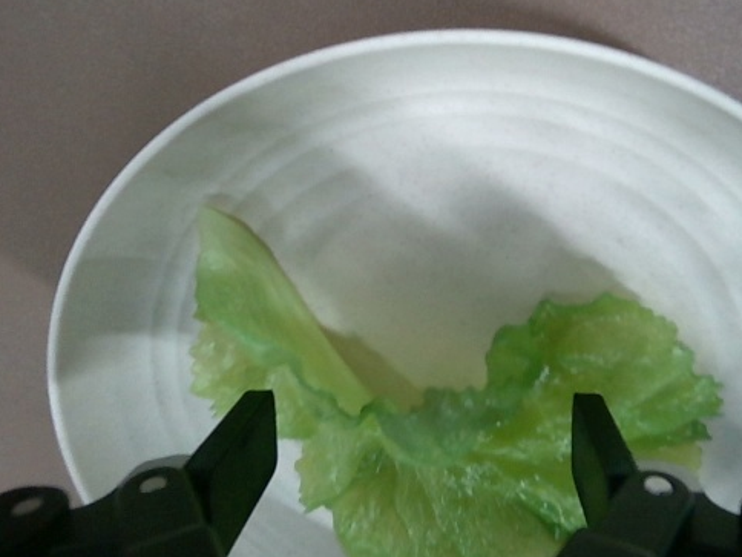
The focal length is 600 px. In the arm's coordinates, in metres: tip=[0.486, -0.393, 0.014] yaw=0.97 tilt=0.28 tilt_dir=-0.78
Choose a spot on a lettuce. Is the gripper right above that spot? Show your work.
Lettuce: pixel (453, 479)
Where the gripper would land: (424, 422)
Gap right in the image ≈ 0.008 m
Gap up in the image ≈ -0.020 m
Image right, in the arm's axes = (cos(yaw), sin(yaw)) = (cos(0.97), sin(0.97)) = (0.565, 0.825)
Image up, in the arm's axes = (-sin(yaw), cos(yaw)) = (-0.825, 0.565)
Move = gap right × image right + gap up × image up = 0.008 × (0.565, 0.825) + (-0.020) × (-0.825, 0.565) = (0.021, -0.005) m
Goal = tip + move = (0.486, -0.393) + (0.021, -0.005) = (0.507, -0.398) m
Distance to move = √(0.021² + (-0.005)²) = 0.022 m
Lined up (within 0.02 m)? 0.022 ≥ 0.02, so no
